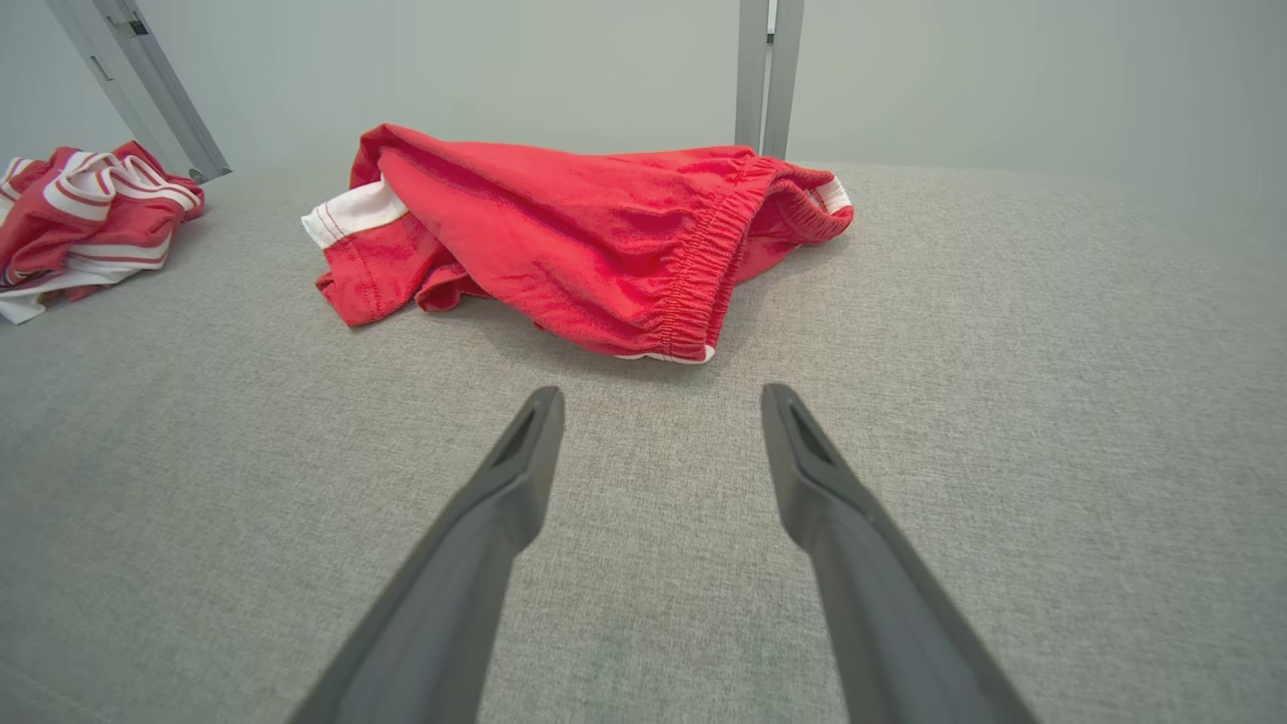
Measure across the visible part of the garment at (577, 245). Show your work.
Physical size ≈ 27.5 cm
Endpoints: (306, 229), (781, 258)
Size in the image = √((781 - 306)² + (258 - 229)²) = 476 px
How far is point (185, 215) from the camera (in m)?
0.406
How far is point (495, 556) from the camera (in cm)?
7.3
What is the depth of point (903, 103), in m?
0.633
